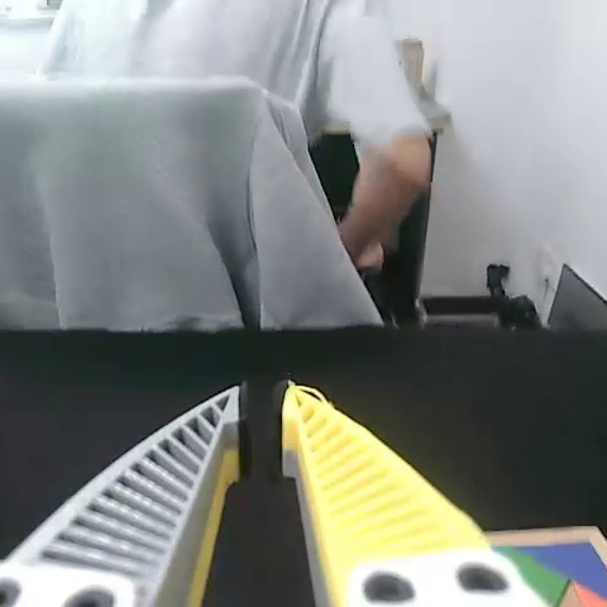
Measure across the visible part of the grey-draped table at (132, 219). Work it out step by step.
True size: about 23.1 cm
Endpoints: (132, 80), (132, 330)
Size in pixels = 330 - 80 = 250 px
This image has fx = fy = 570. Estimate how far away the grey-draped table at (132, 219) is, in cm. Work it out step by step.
Depth = focal length * true size / size in pixels = 570 * 23.1 / 250 = 52.7 cm
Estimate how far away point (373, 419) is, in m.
0.46
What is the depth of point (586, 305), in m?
1.65
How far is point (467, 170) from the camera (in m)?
2.15
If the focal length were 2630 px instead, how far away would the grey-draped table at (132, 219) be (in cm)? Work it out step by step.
Depth = focal length * true size / size in pixels = 2630 * 23.1 / 250 = 243.0 cm
